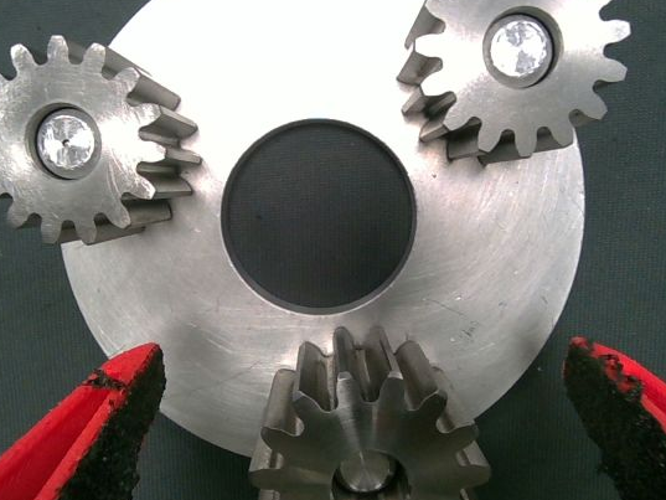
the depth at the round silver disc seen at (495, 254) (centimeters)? 12.3 centimeters or so.
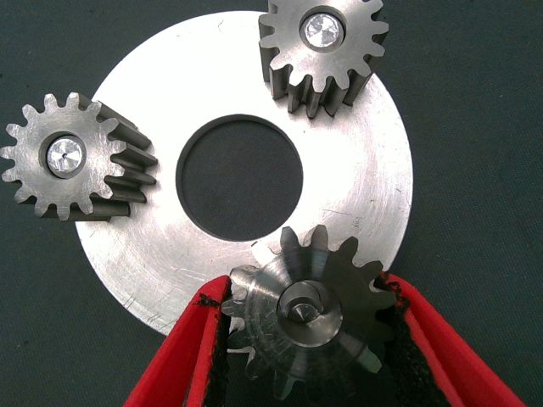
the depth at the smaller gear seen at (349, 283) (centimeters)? 7.9 centimeters or so.
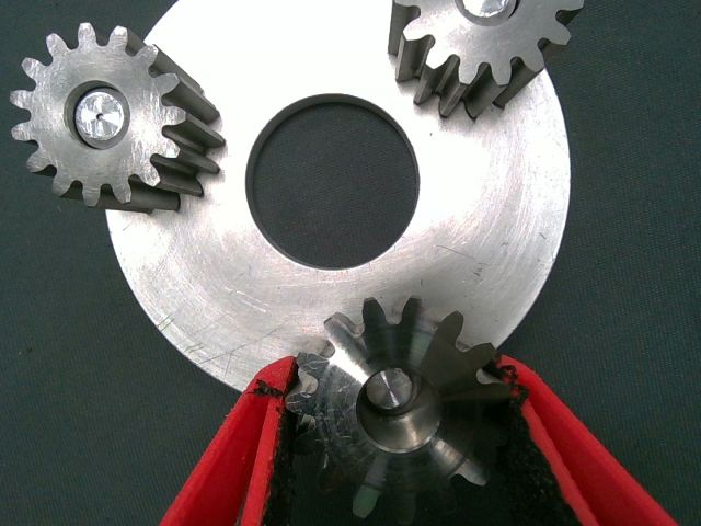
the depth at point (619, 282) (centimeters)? 13.4 centimeters or so.
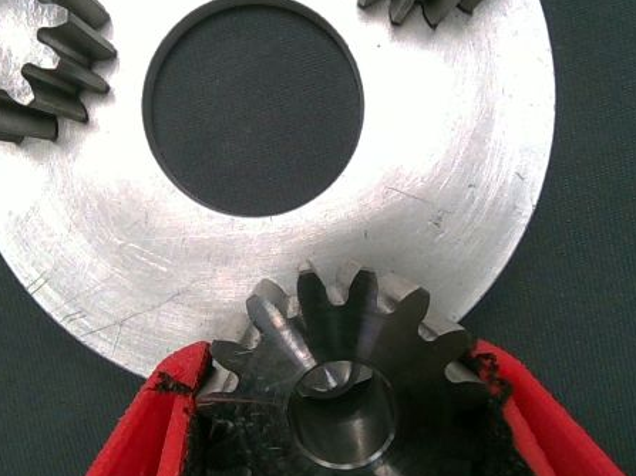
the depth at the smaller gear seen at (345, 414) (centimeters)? 8.7 centimeters or so.
